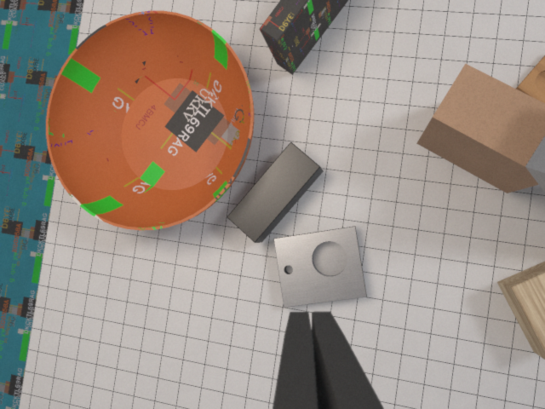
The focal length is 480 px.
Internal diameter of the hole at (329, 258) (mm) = 32
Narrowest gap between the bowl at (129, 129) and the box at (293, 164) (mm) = 18
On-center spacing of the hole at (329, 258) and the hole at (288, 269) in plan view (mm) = 39
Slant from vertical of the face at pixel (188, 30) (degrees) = 22
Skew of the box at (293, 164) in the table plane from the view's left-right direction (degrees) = 49
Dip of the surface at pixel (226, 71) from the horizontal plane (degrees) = 56
